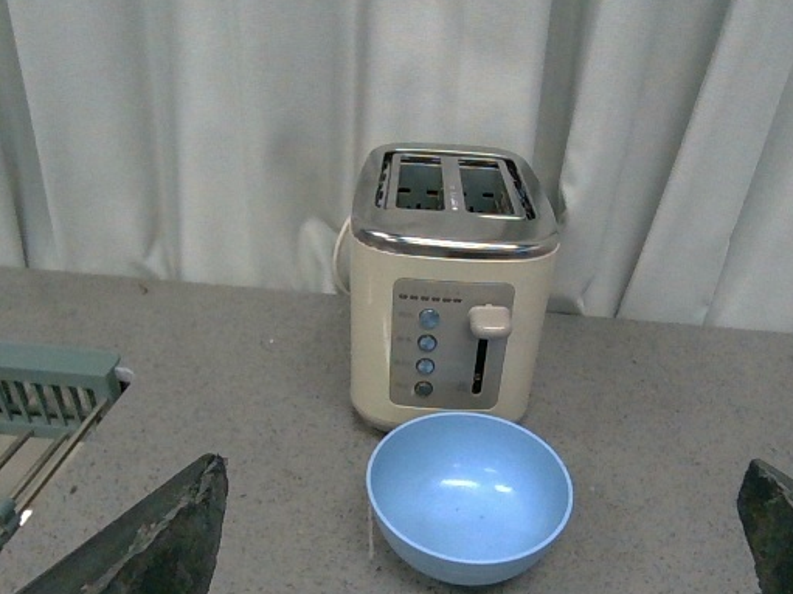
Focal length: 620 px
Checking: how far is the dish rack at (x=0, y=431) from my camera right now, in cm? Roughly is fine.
60 cm
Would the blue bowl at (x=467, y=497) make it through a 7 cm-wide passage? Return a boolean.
False
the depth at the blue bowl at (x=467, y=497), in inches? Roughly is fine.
18 in
